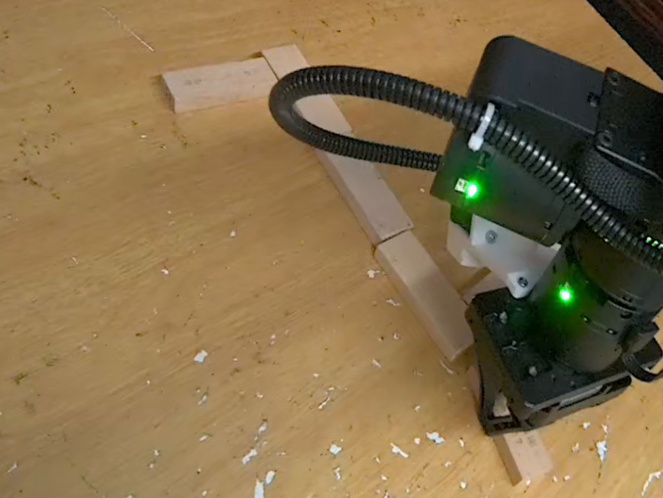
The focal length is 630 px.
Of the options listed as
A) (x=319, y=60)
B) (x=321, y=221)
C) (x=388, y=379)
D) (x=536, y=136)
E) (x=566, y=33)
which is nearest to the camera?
(x=536, y=136)

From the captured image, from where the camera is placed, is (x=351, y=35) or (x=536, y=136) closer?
(x=536, y=136)

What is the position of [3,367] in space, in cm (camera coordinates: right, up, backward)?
(-15.9, -5.7, -37.3)

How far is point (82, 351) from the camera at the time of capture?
0.383 meters

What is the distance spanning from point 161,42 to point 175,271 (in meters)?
0.189

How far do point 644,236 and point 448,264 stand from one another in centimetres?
24.4

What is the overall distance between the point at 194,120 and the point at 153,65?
0.178ft

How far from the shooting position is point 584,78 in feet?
0.749

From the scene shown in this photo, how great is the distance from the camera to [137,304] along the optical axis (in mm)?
402

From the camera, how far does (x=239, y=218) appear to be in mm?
446

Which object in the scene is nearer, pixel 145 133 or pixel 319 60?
pixel 145 133

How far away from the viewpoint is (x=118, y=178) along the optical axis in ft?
1.463

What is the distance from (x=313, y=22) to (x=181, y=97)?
5.94 inches

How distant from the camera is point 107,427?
36.3cm

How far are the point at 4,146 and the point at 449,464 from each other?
32.7 cm

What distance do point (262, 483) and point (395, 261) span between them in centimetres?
15.7

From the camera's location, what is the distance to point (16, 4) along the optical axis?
510 millimetres

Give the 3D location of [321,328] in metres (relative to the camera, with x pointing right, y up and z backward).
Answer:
(-0.001, -0.047, -0.412)

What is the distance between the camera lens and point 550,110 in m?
0.214

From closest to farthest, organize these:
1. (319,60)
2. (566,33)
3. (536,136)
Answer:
(536,136)
(319,60)
(566,33)

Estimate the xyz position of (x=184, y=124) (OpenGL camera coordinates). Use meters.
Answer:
(-0.096, 0.082, -0.480)

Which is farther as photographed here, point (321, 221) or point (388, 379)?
point (321, 221)

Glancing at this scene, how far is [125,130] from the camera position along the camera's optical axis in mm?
468
